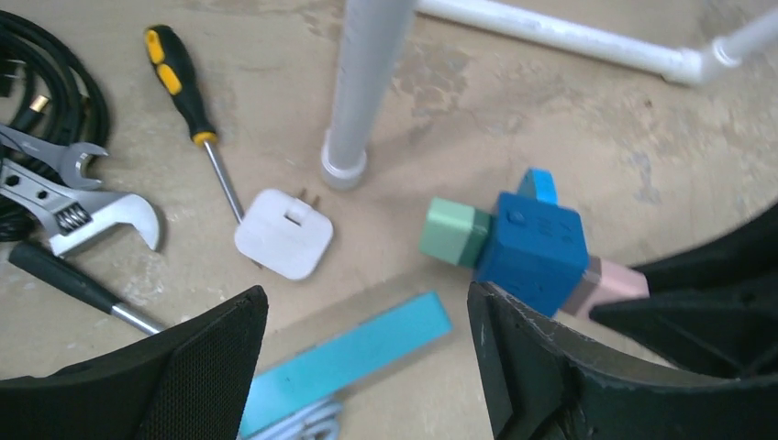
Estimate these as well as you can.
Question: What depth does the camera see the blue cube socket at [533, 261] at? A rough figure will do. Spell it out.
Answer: Twenty-four centimetres.

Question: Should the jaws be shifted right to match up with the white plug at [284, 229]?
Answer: Nope.

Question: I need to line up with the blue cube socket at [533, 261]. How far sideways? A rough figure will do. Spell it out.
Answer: Nine centimetres right.

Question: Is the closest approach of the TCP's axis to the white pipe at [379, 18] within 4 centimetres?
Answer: Nope.

